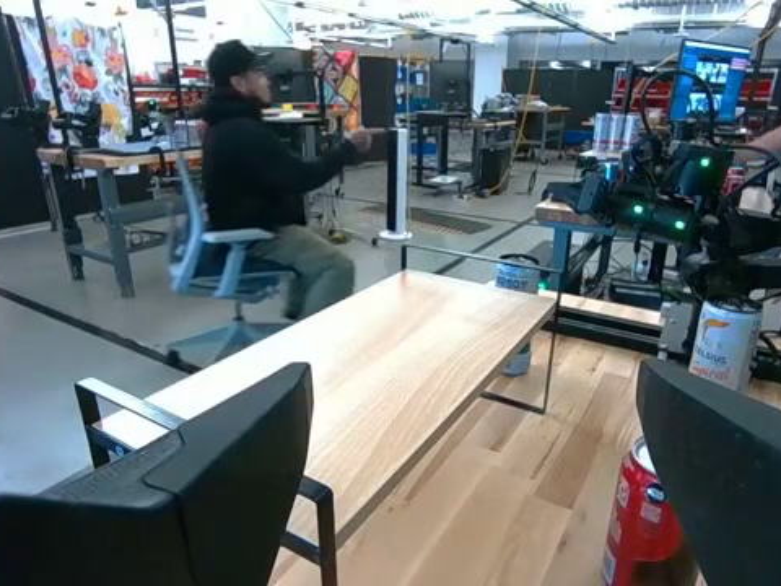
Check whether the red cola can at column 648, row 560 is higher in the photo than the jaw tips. no
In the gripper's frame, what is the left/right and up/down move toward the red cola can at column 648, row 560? right by 14.3 cm, down by 24.0 cm
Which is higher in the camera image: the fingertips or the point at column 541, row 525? the fingertips
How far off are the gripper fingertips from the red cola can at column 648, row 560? 33.4 cm
